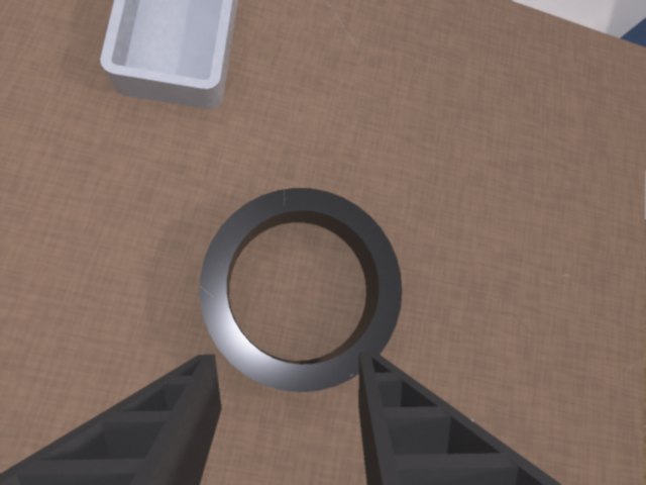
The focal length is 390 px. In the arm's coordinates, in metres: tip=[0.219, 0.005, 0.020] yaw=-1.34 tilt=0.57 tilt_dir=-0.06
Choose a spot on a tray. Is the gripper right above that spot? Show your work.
Tray: pixel (170, 50)
Spot straight below the gripper: (272, 358)
Error right in the picture ≈ -0.061 m
Error up in the picture ≈ 0.175 m
Picture right, in the arm's axes = (cos(yaw), sin(yaw)) = (cos(-1.34), sin(-1.34)) = (0.229, -0.973)
Picture up, in the arm's axes = (-sin(yaw), cos(yaw)) = (0.973, 0.229)
Move = error right · picture right + error up · picture up = -0.061 · (0.229, -0.973) + 0.175 · (0.973, 0.229) = (0.156, 0.099) m
Target = tip + move = (0.219, 0.005) + (0.156, 0.099) = (0.375, 0.104) m
Length of the move = √(0.156² + 0.099²) = 0.185 m
Lined up (within 0.02 m)? 0.185 ≥ 0.02, so no
